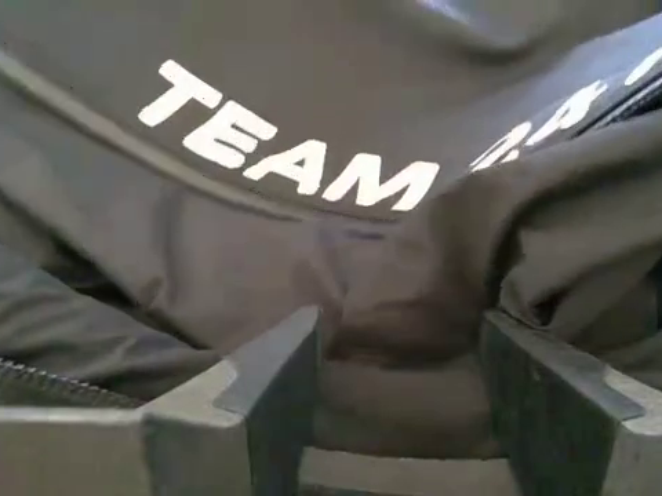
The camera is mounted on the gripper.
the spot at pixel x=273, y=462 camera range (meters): 0.068
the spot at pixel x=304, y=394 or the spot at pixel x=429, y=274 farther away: spot at pixel x=429, y=274
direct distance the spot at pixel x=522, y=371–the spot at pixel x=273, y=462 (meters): 0.046
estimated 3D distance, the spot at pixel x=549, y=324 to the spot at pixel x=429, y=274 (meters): 0.030
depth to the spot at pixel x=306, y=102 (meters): 0.195
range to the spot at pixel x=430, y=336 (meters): 0.113
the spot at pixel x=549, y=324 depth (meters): 0.092
